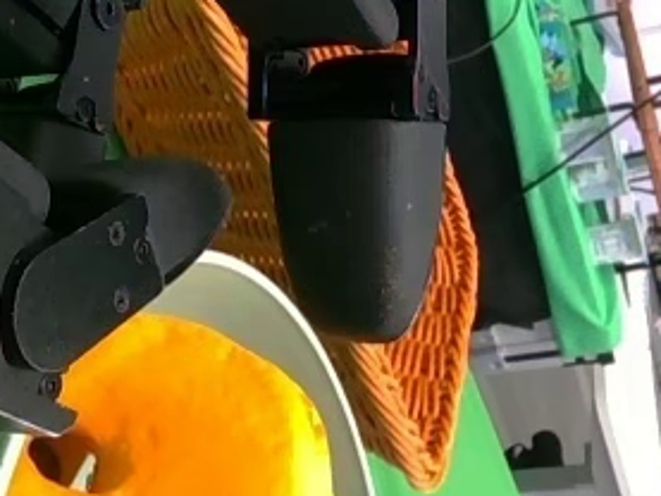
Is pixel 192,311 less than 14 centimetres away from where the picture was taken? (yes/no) No.
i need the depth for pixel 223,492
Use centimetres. It's about 20.6 centimetres away.
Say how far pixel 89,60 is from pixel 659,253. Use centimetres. They're about 114.7 centimetres apart.
